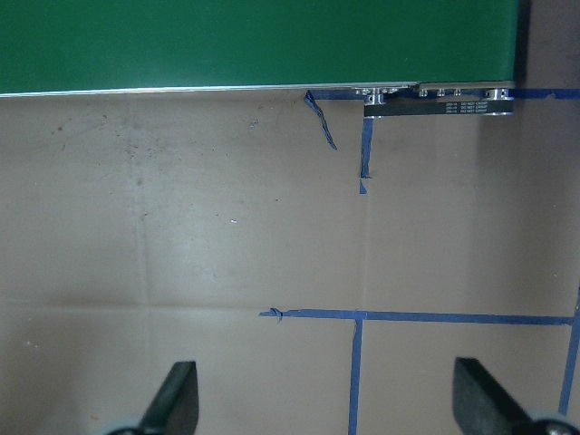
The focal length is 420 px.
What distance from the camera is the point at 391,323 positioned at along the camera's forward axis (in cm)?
47.0

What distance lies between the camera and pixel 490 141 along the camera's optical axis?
422 mm

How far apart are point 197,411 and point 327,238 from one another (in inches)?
12.60

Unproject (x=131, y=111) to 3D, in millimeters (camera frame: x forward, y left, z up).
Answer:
(439, 172, 109)

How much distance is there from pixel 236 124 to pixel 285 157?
0.06 m

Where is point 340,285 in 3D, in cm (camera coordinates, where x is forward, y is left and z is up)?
(46.5, -5.0, -7.9)

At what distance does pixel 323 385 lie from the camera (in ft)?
1.61

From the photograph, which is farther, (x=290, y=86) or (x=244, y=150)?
(x=244, y=150)

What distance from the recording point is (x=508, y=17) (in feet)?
1.10

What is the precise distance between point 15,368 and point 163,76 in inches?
16.46

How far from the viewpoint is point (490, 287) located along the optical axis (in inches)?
17.87

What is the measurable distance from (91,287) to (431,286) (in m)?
0.39

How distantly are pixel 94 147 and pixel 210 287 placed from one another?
0.20 meters

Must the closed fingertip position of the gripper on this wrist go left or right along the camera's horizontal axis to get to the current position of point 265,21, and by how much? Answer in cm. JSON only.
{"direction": "left", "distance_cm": 3.6}

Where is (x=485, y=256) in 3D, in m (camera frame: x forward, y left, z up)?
(0.447, -0.203, -0.044)

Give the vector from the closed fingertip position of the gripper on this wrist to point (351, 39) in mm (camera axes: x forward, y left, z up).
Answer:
(186, -35, 205)

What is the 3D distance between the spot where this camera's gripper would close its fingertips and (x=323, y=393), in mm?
368

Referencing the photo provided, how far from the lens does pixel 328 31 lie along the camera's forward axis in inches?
13.61

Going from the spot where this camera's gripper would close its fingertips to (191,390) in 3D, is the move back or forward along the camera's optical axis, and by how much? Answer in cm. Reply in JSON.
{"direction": "back", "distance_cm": 2.3}

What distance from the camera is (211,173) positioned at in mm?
448

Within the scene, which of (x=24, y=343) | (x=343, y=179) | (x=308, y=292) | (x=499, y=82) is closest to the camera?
(x=499, y=82)

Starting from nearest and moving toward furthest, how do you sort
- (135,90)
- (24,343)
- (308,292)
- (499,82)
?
(499,82) < (135,90) < (308,292) < (24,343)

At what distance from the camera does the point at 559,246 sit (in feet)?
1.44

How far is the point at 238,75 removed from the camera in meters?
0.36

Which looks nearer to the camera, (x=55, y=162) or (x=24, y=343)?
(x=55, y=162)

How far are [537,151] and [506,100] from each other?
4.39 inches
